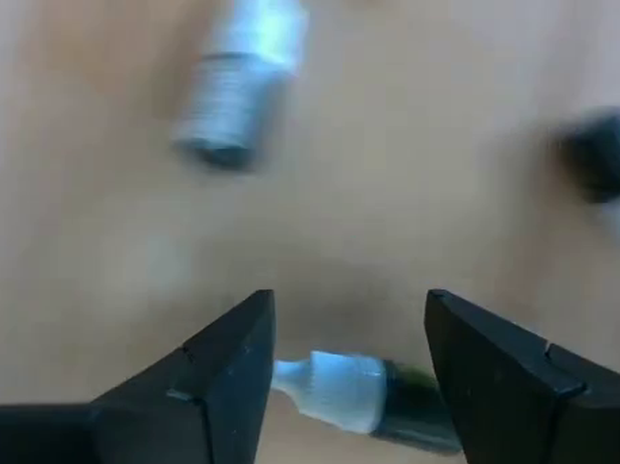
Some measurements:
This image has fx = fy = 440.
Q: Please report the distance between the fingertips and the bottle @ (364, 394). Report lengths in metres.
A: 0.019
